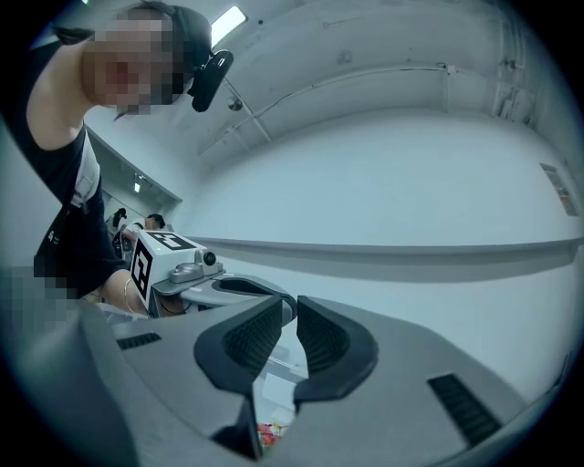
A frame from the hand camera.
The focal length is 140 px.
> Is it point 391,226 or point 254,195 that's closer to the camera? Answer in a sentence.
I'd say point 391,226.
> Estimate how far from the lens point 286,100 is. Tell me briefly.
1.31 m or so.
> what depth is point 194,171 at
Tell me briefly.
2.38 m, roughly.
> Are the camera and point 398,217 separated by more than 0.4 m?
Yes.
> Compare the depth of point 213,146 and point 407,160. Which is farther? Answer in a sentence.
I think point 213,146.
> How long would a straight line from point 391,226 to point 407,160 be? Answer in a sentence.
It's about 0.56 m.
